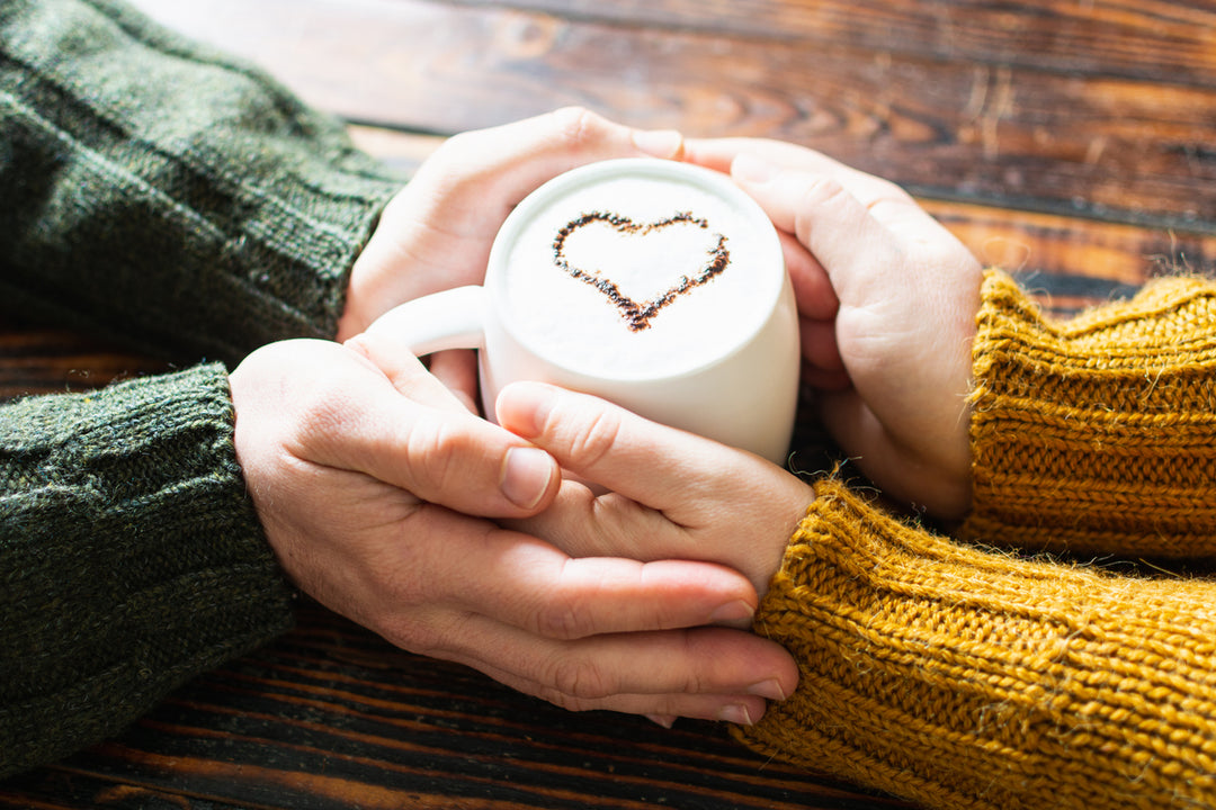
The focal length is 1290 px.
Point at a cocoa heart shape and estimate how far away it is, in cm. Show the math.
Position in the image: (634, 228)
Endpoints: (553, 257), (725, 269)
Size in the image = sqrt((725 - 553)^2 + (269 - 257)^2) = 172 px
Physical size: about 5.0 cm
Depth = focal length * physical size / size in the image = 1290 * 5.0 / 172 = 37.5 cm
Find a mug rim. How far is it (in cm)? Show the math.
Position in the image: (642, 170)
Endpoints: (489, 258), (780, 248)
Size in the image = sqrt((780 - 489)^2 + (258 - 248)^2) = 291 px
Physical size: about 8.8 cm
Depth = focal length * physical size / size in the image = 1290 * 8.8 / 291 = 39.0 cm
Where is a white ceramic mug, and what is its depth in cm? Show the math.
Position in the image: (634, 302)
Endpoints: (378, 320), (794, 331)
Size in the image = sqrt((794 - 378)^2 + (331 - 320)^2) = 416 px
Physical size: about 12.1 cm
Depth = focal length * physical size / size in the image = 1290 * 12.1 / 416 = 37.5 cm
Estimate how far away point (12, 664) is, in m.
0.385
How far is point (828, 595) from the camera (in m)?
0.385
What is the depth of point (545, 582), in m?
0.377
